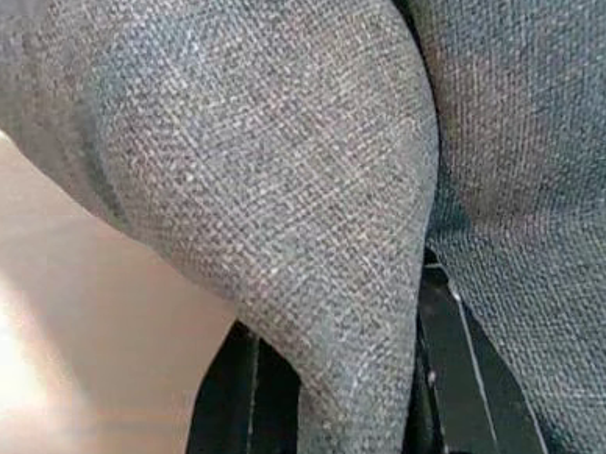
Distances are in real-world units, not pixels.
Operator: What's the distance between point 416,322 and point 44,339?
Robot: Around 137 millimeters.
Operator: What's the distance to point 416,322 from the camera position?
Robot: Around 75 millimeters.
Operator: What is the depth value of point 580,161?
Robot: Around 83 millimeters.
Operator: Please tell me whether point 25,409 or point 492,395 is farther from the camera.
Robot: Point 25,409.
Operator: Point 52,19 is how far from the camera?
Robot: Around 80 millimeters.
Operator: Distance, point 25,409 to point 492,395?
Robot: Around 140 millimeters.
